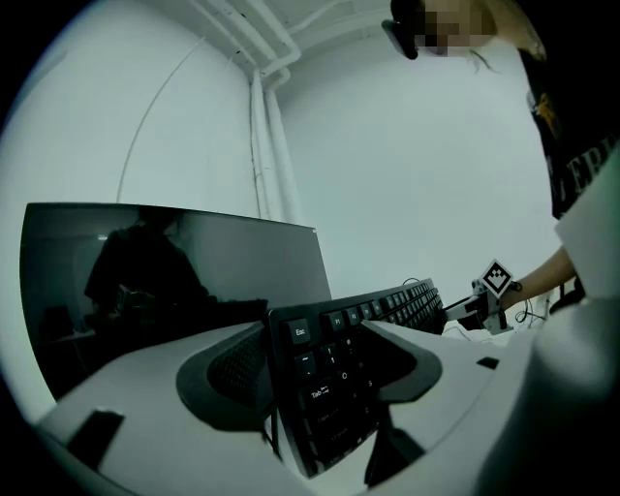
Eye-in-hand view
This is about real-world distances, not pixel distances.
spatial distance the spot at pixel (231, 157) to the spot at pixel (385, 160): 0.823 m
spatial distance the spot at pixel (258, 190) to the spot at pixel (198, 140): 0.327 m
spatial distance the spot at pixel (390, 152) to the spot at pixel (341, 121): 0.423 m
